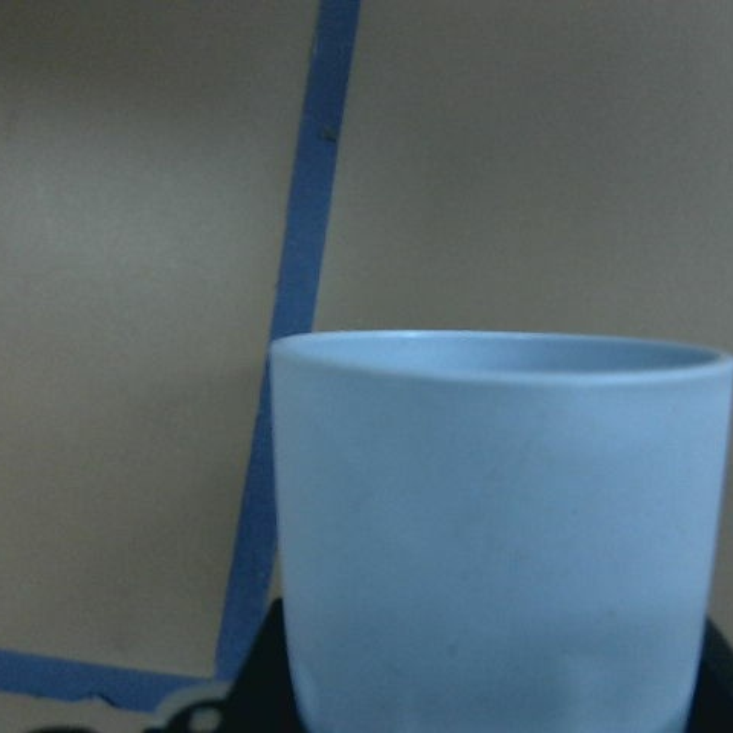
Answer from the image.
- depth of the cup seen at [498, 500]: 100 mm
